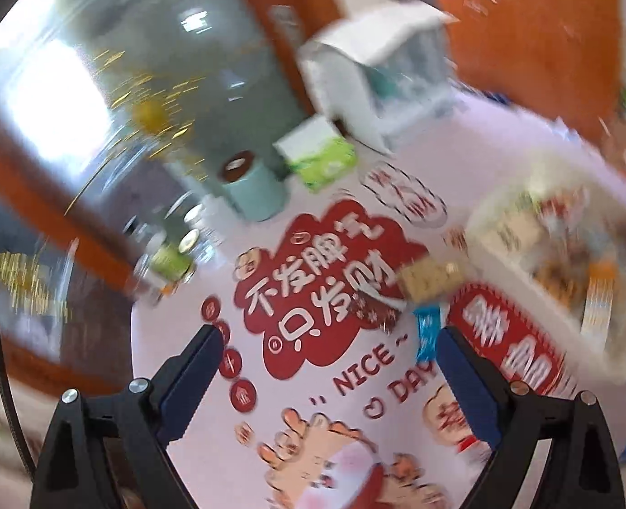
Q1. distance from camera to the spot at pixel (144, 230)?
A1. 52.6 cm

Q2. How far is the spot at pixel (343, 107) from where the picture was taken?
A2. 53.7 cm

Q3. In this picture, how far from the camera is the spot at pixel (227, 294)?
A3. 54.7 cm

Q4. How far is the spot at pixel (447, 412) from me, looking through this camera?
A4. 28.6 cm

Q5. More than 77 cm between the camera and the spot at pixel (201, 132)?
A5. no

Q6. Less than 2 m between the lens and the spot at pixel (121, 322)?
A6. yes

